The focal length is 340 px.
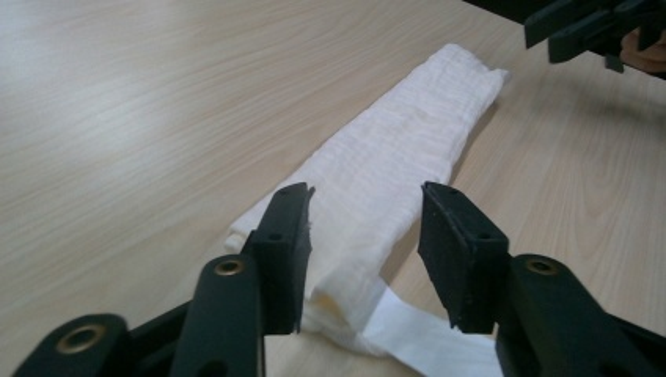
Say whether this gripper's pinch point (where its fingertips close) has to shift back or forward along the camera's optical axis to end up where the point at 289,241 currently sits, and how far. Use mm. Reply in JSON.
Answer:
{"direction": "back", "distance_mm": 39}

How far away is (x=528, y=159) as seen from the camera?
26.5cm

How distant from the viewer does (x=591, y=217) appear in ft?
0.760

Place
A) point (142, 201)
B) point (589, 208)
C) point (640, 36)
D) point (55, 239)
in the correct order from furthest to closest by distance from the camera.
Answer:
point (640, 36), point (589, 208), point (142, 201), point (55, 239)

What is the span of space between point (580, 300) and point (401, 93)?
0.212 meters

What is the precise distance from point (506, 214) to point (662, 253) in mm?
103

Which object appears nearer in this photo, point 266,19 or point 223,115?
point 223,115

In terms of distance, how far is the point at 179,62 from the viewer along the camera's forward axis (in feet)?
0.913

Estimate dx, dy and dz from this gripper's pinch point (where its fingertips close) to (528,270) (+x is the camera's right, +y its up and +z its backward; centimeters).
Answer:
(2.9, -1.0, 4.5)

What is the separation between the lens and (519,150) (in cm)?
27.1

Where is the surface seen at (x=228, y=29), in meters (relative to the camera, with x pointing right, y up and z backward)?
(-0.100, 0.155, -0.330)

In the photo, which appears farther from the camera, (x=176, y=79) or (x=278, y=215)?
(x=176, y=79)

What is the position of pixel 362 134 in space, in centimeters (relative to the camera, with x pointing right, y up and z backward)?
(2.0, 3.5, -22.0)

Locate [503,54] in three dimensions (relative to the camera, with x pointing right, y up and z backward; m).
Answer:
(0.204, 0.159, -0.402)

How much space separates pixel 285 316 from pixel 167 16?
352mm

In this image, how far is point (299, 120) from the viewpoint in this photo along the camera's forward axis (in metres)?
0.253

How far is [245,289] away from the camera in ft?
0.209

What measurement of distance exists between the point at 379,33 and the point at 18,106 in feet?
1.069

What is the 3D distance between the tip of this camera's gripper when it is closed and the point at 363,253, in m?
0.056

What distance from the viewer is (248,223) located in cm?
17.8

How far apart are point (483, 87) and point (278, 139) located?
0.556 feet

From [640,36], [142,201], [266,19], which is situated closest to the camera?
[142,201]

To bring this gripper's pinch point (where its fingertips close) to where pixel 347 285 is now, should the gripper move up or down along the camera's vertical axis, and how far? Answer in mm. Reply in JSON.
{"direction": "down", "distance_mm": 37}

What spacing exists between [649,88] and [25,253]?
0.592m

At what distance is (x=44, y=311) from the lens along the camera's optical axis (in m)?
0.141

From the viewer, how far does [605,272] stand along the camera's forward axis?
20.1 centimetres

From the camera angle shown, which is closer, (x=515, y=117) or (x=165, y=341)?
(x=165, y=341)
